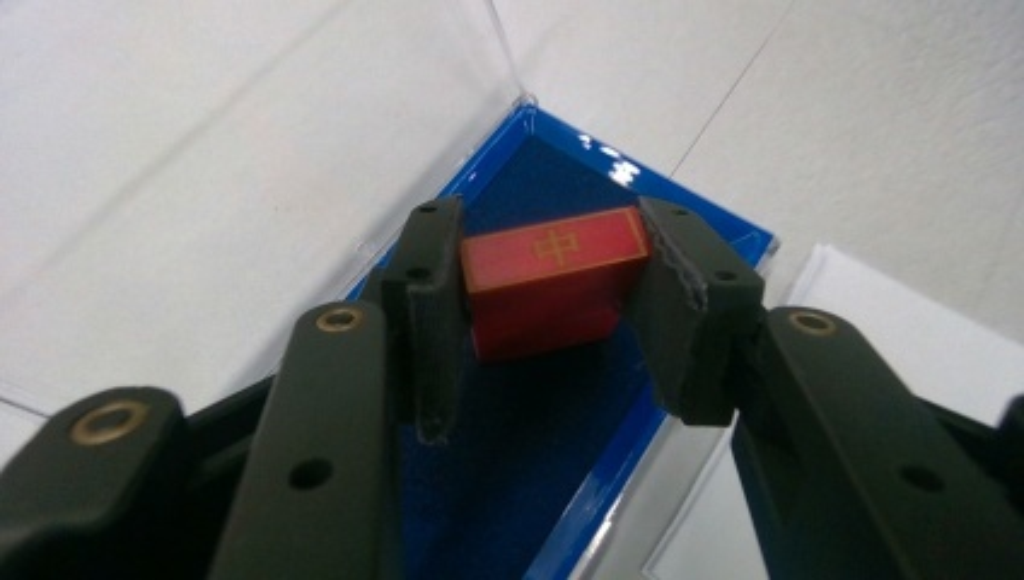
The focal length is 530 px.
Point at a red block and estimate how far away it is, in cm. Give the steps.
Pixel: (551, 271)
Edge pixels: (471, 301), (641, 268)
Size in the image = sqrt((641 - 471)^2 + (301 - 268)^2) = 173 px
Actual size ≈ 2.9 cm
Distance from the camera = focal length * actual size / size in the image = 530 * 2.9 / 173 = 8.9 cm
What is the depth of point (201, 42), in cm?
19.7
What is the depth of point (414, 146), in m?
0.175
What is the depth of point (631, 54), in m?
0.187
